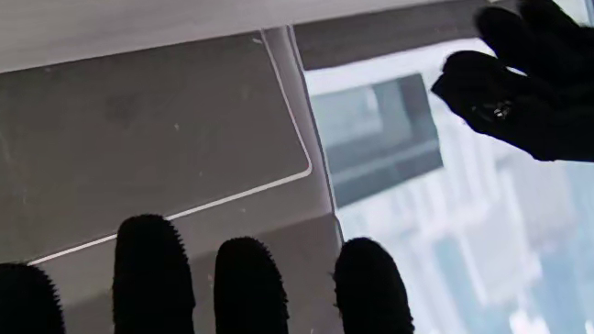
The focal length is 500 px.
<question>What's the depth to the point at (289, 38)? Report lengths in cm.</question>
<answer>I'd estimate 54.8 centimeters.</answer>
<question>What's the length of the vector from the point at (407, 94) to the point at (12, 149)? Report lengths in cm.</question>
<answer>approx 43.9 centimeters</answer>
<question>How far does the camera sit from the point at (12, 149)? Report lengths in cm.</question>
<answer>It's roughly 39.8 centimeters from the lens.</answer>
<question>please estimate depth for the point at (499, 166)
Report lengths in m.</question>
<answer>0.709 meters.</answer>
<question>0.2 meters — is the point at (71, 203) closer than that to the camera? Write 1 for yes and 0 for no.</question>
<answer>0</answer>
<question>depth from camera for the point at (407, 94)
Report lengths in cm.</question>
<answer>It's 63.6 centimeters away.</answer>
